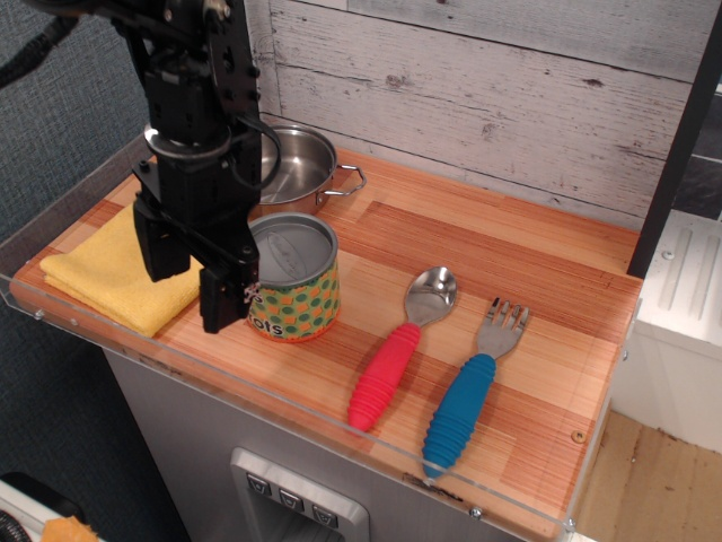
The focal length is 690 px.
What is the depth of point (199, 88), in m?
0.30
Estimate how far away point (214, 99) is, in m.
0.32
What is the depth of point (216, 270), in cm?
34.7
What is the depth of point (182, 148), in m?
0.32
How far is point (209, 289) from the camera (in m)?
0.35
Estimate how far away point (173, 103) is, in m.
0.31
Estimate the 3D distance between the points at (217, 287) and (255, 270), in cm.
2.4
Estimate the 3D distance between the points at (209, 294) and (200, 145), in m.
0.08
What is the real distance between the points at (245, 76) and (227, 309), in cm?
12.7
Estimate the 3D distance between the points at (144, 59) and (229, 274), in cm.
10.9
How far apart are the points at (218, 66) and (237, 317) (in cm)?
14.9
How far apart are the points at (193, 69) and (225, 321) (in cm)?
13.9
